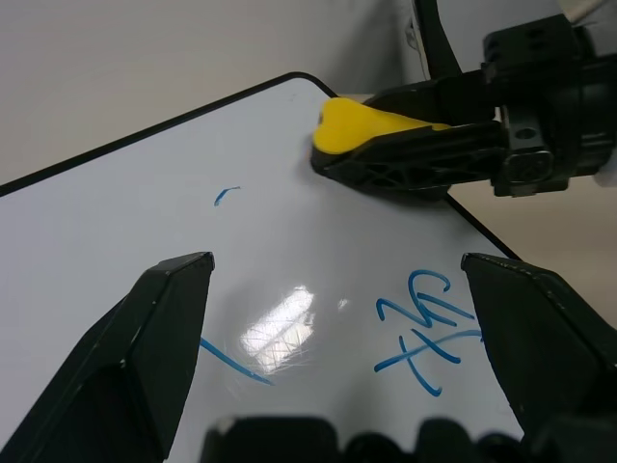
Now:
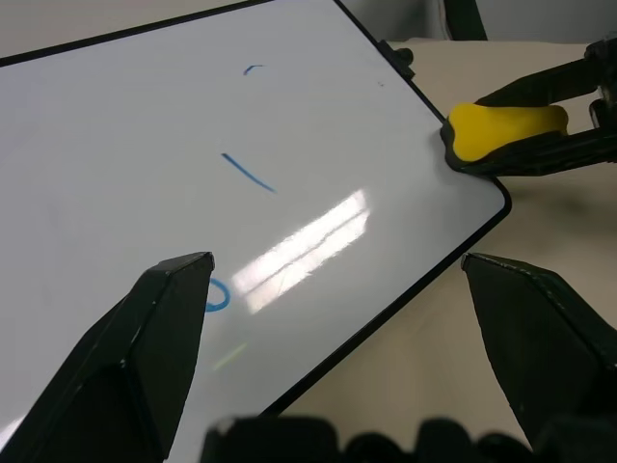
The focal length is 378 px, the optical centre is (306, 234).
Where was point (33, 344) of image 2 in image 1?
out of view
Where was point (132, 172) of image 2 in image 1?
hidden
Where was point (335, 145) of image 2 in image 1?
[350, 287]
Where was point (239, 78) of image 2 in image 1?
[215, 210]
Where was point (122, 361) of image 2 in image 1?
on the gripper
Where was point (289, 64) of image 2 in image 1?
[278, 178]
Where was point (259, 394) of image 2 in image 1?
out of view
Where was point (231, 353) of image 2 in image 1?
out of view
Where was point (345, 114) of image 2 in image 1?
[356, 238]
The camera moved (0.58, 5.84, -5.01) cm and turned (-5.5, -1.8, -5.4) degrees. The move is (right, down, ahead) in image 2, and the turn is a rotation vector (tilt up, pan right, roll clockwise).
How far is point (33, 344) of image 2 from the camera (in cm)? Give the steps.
In image 1: out of view, so can't triangulate
Depth ≈ 13.3 cm
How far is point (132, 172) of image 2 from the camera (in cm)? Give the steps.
In image 1: hidden, so can't triangulate
Depth ≈ 17.0 cm
